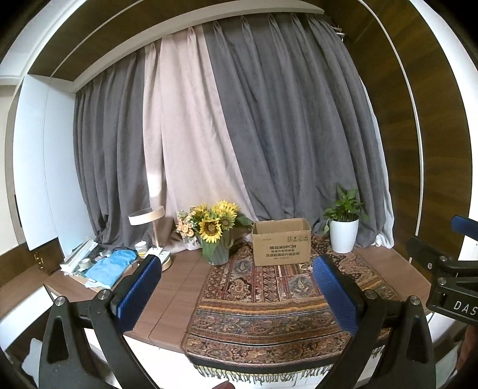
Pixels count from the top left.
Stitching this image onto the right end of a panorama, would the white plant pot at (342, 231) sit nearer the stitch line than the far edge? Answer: No
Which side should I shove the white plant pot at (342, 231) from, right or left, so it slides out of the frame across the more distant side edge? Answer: Right
